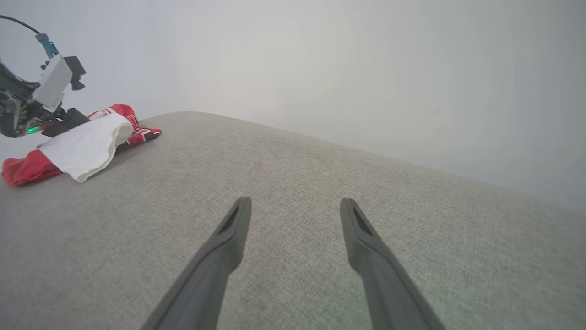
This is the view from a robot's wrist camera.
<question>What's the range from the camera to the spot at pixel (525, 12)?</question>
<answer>11 inches</answer>
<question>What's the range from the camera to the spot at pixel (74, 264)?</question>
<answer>6 inches</answer>
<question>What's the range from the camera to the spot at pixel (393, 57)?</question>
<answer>15 inches</answer>
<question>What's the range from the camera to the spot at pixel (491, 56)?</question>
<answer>12 inches</answer>
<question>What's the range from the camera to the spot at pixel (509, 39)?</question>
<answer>12 inches</answer>
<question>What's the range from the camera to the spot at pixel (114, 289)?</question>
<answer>5 inches</answer>
